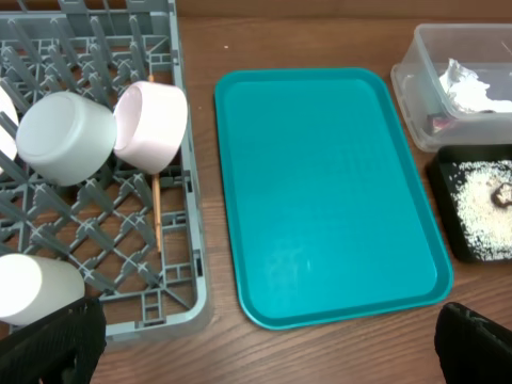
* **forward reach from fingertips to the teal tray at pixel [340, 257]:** 325 millimeters.
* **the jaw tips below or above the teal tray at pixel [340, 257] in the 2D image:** Below.
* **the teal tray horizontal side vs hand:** Right.
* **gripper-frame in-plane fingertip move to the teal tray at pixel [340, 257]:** Right 96 millimeters, down 222 millimeters.
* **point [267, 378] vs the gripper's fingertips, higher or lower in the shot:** Lower.
